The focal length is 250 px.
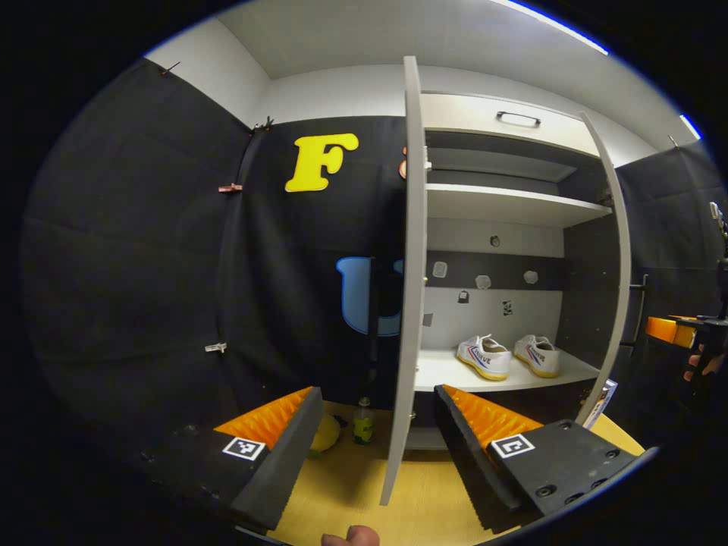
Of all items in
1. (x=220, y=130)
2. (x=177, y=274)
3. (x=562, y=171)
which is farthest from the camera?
(x=220, y=130)

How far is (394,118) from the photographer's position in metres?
0.85

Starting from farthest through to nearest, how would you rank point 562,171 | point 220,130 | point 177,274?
point 220,130
point 177,274
point 562,171

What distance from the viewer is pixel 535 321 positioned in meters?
0.63

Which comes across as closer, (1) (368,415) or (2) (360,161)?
(1) (368,415)

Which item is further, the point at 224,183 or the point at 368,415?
the point at 224,183

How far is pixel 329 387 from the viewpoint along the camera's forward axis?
0.89 metres

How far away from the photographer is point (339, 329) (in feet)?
2.96

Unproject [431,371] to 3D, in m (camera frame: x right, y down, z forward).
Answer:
(0.153, 0.254, 0.496)

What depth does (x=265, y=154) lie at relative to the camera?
0.96 meters

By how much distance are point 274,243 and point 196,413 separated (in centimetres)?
81.7

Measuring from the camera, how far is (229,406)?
74.1cm

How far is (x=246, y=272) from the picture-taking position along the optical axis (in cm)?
89.6

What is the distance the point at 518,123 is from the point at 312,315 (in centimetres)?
97.5

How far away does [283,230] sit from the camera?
92.9cm

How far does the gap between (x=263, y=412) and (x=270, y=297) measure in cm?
84.3

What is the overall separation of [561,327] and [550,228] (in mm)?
368

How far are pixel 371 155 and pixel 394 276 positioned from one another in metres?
0.57

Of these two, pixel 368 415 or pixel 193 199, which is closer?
pixel 368 415

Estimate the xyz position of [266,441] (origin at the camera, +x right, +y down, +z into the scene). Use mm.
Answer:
(-44, 83, 75)

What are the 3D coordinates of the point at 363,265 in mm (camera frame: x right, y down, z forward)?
(-2, -33, 887)

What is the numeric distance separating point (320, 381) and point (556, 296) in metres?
0.95

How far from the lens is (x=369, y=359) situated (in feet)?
2.88
